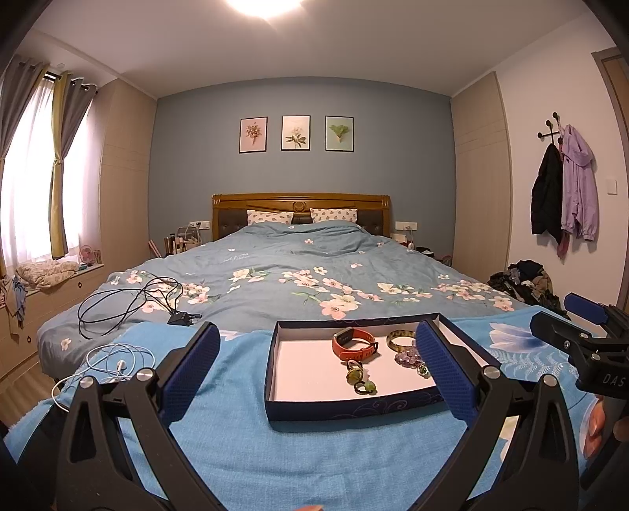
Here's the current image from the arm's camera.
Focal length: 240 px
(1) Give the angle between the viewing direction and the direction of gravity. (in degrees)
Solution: 79
